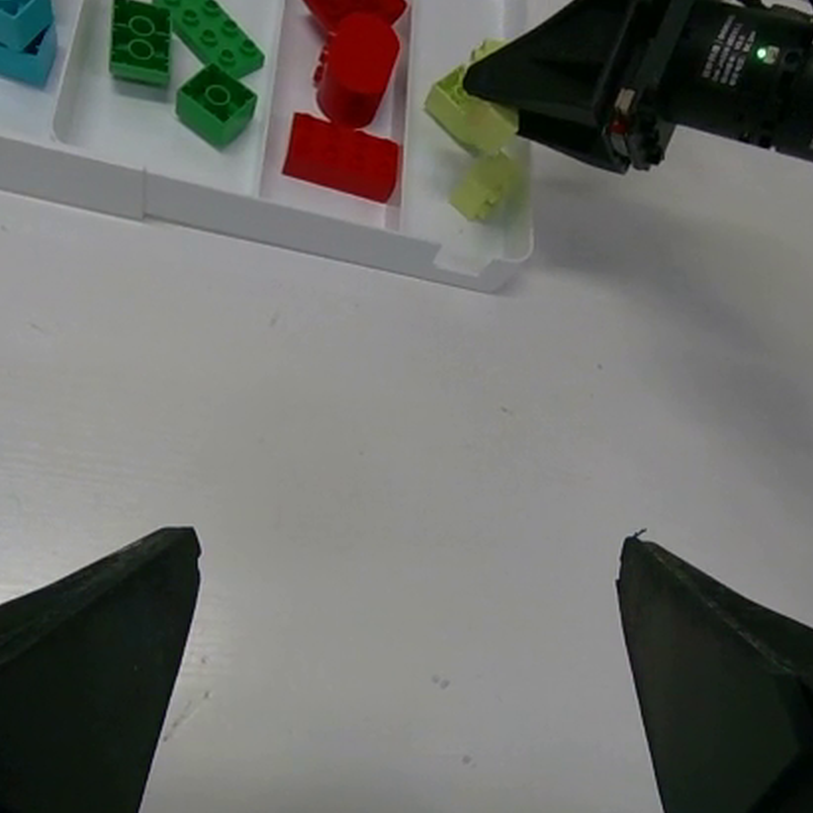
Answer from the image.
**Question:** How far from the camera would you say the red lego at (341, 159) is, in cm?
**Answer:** 44.4 centimetres

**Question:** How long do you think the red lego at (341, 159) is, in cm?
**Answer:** 6.3 centimetres

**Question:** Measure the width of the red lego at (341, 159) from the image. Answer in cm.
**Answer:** 3.5 centimetres

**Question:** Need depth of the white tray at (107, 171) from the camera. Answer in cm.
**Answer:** 38.1 centimetres

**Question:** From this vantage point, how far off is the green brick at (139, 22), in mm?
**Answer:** 424 millimetres

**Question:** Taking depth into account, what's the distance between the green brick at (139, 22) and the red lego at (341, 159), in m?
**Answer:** 0.130 metres

